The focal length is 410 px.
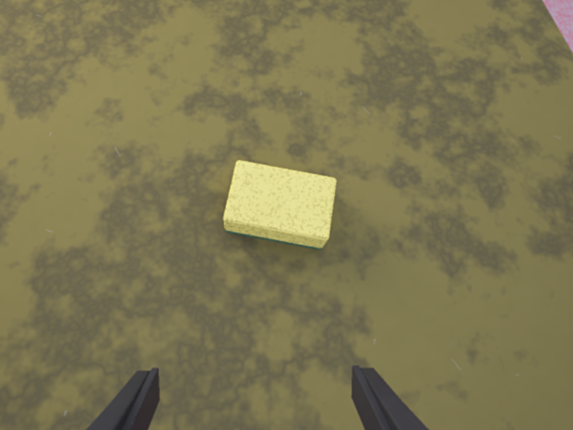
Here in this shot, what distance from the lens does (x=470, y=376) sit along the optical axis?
0.401 meters

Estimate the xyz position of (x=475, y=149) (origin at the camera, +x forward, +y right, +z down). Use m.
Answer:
(0.491, 0.217, -0.075)

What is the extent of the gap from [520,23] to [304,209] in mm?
416

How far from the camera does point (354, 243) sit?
43.6 centimetres

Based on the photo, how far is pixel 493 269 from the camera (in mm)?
441

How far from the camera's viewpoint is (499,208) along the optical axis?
1.533ft

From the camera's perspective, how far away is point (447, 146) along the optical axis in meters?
0.489

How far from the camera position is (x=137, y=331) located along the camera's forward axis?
0.383 metres

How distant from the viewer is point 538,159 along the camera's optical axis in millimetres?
494

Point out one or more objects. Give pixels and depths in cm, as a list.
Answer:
- sponge (280, 205): 40.2 cm

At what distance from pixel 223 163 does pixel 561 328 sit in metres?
0.382

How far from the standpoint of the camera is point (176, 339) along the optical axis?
0.384 metres

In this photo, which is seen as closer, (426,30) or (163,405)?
(163,405)

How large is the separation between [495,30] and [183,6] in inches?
16.02

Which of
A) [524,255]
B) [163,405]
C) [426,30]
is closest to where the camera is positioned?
[163,405]

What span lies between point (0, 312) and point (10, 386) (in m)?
0.069

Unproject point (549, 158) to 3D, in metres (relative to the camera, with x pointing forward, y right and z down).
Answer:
(0.496, 0.302, -0.065)
